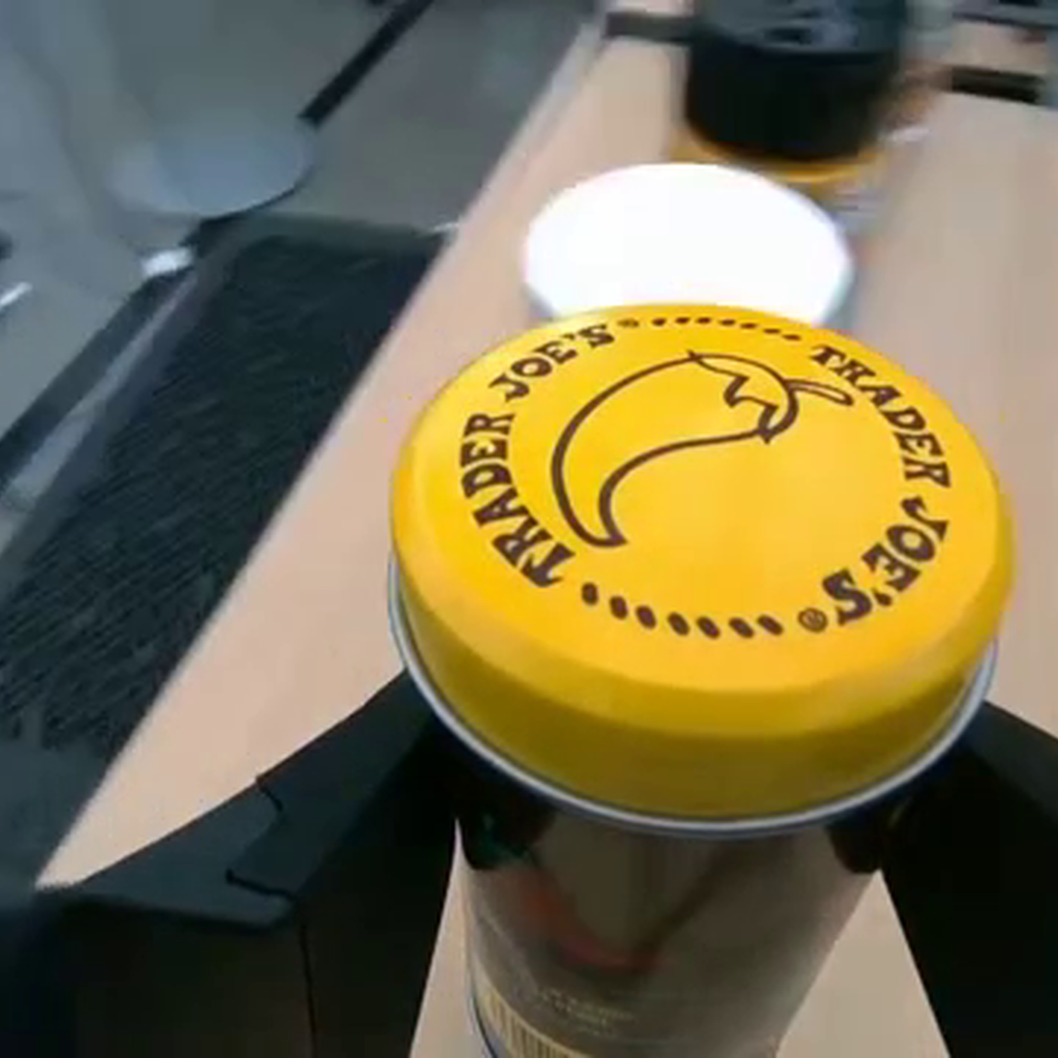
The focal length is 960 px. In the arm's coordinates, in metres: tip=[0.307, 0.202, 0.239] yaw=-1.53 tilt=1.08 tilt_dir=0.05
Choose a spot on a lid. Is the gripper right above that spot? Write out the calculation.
Lid: at (703, 548)
Where the gripper would land: (671, 705)
Gap right in the picture ≈ -0.001 m
Gap up in the picture ≈ -0.016 m (measured parallel to the ground, though from here the point appears above the landing spot)
Picture right, in the arm's axes = (cos(yaw), sin(yaw)) = (cos(-1.53), sin(-1.53)) = (0.041, -0.999)
Picture up, in the arm's axes = (-sin(yaw), cos(yaw)) = (0.999, 0.041)
Move = gap right × picture right + gap up × picture up = -0.001 × (0.041, -0.999) + (-0.016) × (0.999, 0.041) = (-0.016, 0.000) m
Goal = tip + move = (0.307, 0.202) + (-0.016, 0.000) = (0.291, 0.202) m
Length of the move = √((-0.016)² + 0.000²) = 0.016 m
Lined up (within 0.02 m)? 0.016 < 0.02, so yes
